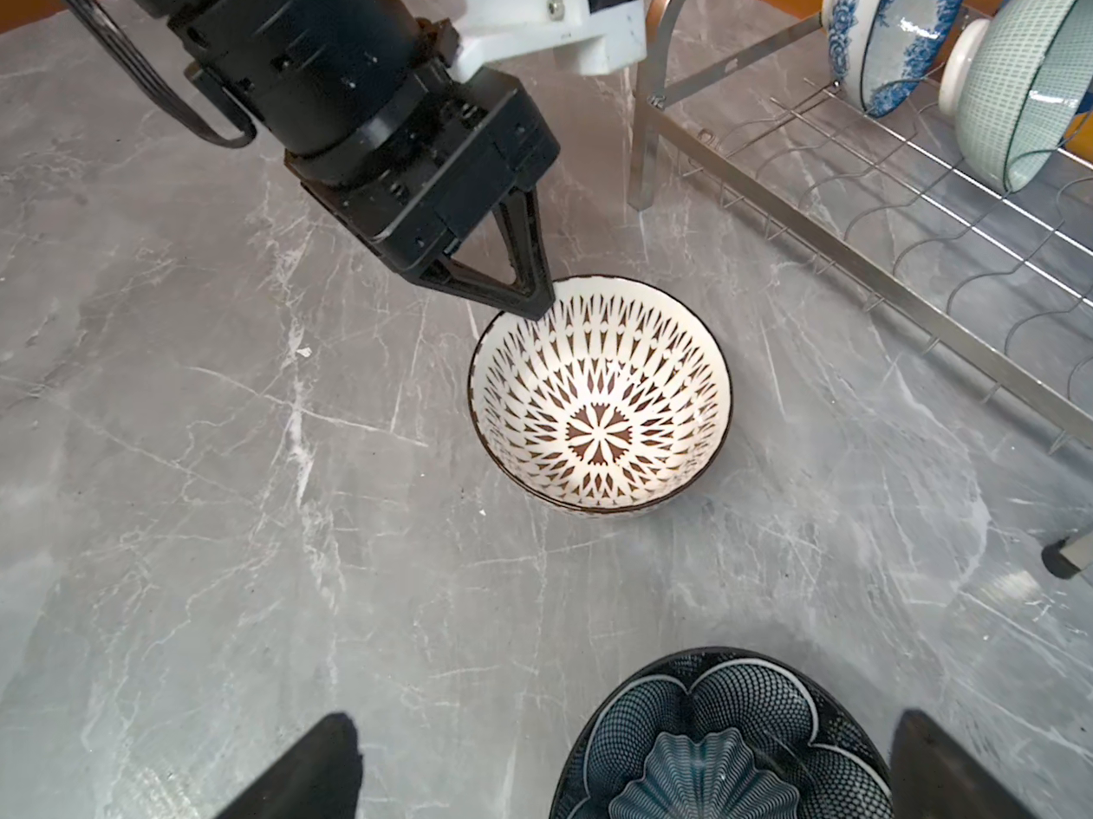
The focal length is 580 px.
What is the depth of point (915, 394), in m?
0.34
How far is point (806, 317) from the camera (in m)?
0.36
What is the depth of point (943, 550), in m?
0.29
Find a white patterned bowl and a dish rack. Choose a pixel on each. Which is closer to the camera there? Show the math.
White patterned bowl: pixel (600, 386), depth ≈ 30.5 cm
Dish rack: pixel (1021, 291), depth ≈ 38.5 cm
Depths: 30.5 < 38.5
Answer: white patterned bowl
